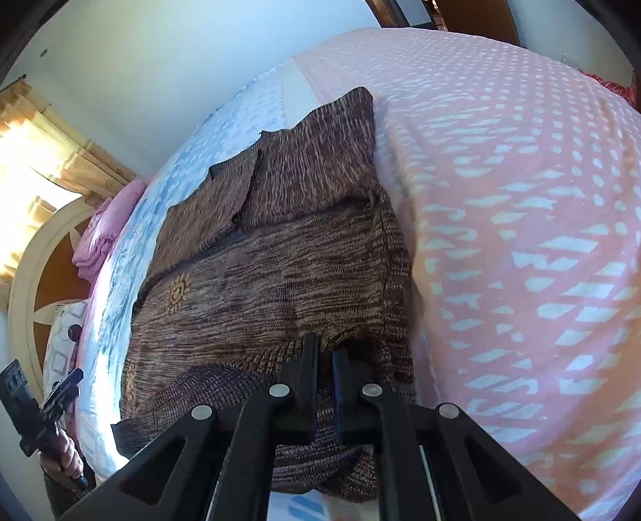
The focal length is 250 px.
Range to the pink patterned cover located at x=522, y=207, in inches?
The camera is 4.4 inches from the pink patterned cover located at x=522, y=207.
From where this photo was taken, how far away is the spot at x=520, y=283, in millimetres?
About 98 millimetres from the camera.
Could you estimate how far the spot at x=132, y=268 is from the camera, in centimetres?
I'd estimate 49.0 centimetres.
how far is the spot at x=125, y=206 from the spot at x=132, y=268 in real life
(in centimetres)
I get 89.2 centimetres.
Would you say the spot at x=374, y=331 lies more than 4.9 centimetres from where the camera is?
Yes
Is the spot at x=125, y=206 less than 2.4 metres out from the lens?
Yes
